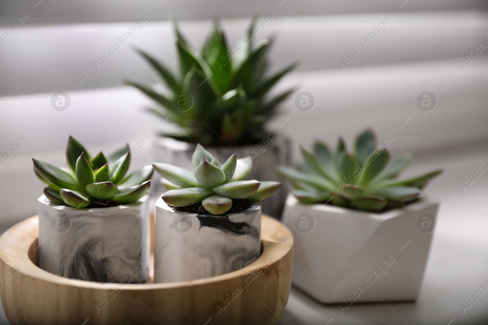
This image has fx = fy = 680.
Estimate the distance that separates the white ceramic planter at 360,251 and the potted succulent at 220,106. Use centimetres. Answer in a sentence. The real-world distance between the white ceramic planter at 360,251 and the potted succulent at 220,106 is approximately 13.7 cm.
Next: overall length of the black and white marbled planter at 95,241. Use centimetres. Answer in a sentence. The physical length of the black and white marbled planter at 95,241 comes to roughly 6.0 cm.
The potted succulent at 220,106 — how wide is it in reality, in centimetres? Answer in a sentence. The real width of the potted succulent at 220,106 is roughly 11.6 cm.
